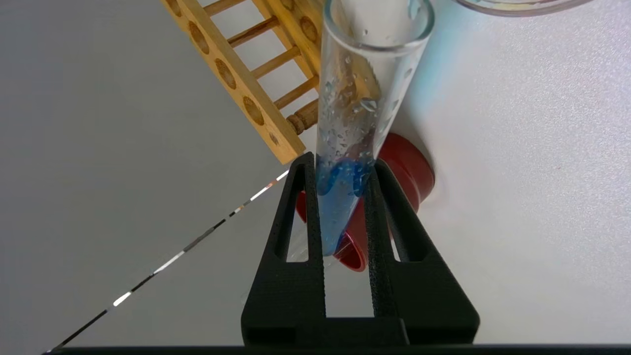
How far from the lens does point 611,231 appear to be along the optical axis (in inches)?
6.62

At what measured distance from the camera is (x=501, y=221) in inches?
8.87

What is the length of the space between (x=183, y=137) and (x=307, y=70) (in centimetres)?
20.5

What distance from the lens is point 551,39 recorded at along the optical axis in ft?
0.444

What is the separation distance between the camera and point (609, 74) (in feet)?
0.419

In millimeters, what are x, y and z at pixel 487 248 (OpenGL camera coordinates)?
(142, -59, -256)

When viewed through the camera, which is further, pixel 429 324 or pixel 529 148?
pixel 529 148

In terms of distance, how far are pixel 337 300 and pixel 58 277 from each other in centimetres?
32.9

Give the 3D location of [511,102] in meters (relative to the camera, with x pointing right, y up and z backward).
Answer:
(0.105, 0.038, -0.166)

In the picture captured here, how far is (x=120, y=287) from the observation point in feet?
1.177

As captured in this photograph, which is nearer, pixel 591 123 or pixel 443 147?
pixel 591 123

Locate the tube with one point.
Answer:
(355,98)

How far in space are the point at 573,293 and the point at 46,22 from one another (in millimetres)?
561

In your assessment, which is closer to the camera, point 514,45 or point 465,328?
point 465,328

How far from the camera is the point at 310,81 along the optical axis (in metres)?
0.263

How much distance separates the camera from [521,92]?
0.159 meters

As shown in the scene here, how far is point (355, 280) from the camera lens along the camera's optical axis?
44.8 cm
